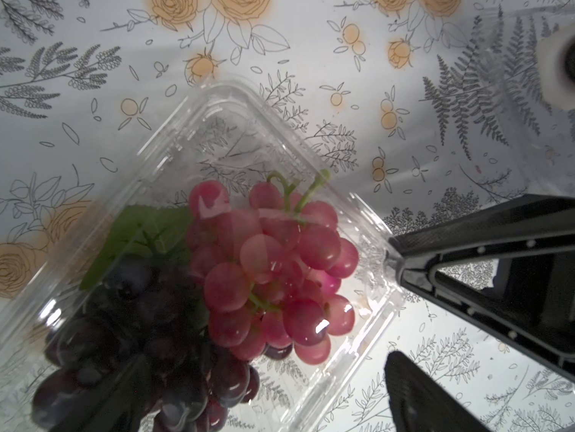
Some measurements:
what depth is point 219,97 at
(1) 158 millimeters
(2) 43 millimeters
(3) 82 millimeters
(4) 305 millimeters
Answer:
(1)
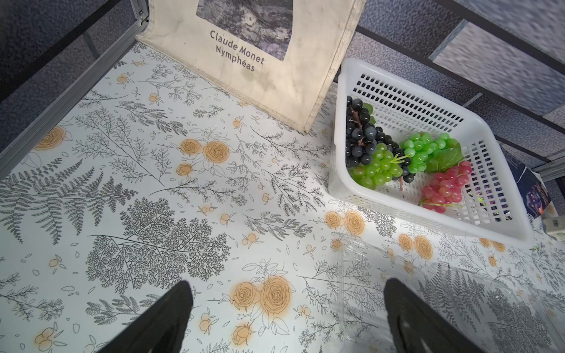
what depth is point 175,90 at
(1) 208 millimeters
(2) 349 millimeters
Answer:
(2)
